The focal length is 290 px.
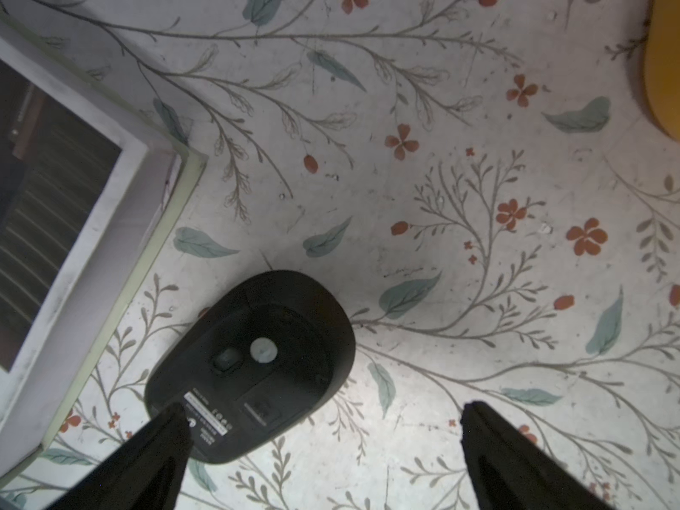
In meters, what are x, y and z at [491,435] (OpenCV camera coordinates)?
(0.041, 0.046, 0.081)

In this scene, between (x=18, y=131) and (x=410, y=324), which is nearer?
(x=18, y=131)

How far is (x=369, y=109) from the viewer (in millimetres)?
126

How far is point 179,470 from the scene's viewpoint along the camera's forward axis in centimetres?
8.7

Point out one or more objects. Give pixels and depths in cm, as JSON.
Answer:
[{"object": "white-bordered book", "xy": [101, 247], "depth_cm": 9.6}, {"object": "bench", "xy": [444, 111], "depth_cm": 12.7}]

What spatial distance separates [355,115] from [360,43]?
28mm

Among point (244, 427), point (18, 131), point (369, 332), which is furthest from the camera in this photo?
point (369, 332)

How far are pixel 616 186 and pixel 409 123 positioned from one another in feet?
0.31

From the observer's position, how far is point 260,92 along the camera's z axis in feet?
0.41

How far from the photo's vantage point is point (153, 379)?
0.11 m

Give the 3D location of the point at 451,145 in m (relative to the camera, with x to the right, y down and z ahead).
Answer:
(0.048, -0.045, 0.128)

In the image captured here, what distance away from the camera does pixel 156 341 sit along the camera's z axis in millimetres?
135

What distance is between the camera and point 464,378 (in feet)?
0.46

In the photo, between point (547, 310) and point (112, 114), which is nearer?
point (112, 114)

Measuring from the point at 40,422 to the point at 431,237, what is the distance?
0.20 m

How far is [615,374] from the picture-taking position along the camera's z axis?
0.14 metres

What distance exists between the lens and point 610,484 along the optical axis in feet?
0.48
